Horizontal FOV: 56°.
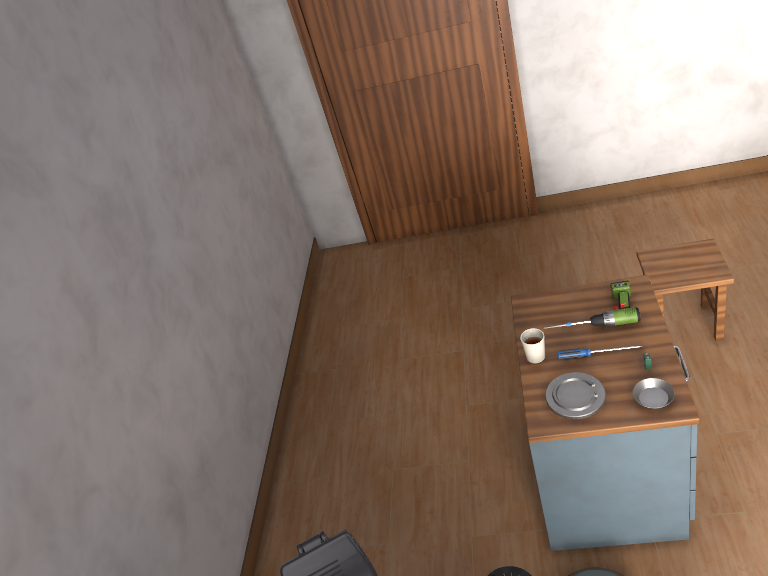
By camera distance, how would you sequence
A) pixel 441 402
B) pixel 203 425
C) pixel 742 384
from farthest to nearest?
pixel 441 402 > pixel 742 384 > pixel 203 425

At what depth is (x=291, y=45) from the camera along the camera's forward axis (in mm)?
3386

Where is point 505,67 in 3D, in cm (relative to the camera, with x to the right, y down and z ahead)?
(56.6, -102.8, 336.7)

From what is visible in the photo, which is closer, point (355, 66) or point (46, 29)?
point (46, 29)

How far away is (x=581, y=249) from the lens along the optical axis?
11.698 ft

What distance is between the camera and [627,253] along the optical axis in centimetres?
345.7

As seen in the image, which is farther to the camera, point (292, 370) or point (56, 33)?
point (292, 370)

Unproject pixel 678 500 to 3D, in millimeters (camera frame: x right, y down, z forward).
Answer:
(897, 648, 2201)

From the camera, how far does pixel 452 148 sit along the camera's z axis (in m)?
3.647

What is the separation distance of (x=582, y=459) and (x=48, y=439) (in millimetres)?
1431

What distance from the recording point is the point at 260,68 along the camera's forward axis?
3.467m

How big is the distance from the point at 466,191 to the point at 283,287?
1100 millimetres

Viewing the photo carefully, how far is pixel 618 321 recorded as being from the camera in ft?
7.377

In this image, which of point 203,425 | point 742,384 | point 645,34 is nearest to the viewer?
point 203,425

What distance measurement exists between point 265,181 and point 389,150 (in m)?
0.661

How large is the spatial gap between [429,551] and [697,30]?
252.5 centimetres

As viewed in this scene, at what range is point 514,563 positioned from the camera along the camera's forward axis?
242.1 cm

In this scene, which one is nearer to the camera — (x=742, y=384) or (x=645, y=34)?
(x=742, y=384)

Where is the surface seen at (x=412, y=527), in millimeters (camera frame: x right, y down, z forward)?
(104, 870, 2623)

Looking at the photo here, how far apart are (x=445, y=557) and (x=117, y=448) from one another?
1190mm

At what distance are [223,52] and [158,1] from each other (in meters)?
0.562

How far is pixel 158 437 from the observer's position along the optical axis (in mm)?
2173

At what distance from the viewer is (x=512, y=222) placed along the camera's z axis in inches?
152.73
